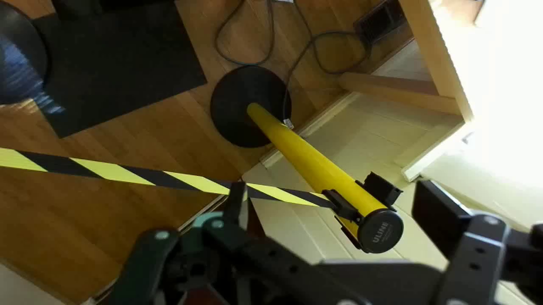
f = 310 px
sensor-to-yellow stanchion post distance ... 44.1 cm
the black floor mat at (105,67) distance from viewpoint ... 118.1 cm
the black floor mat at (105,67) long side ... 53.9 cm
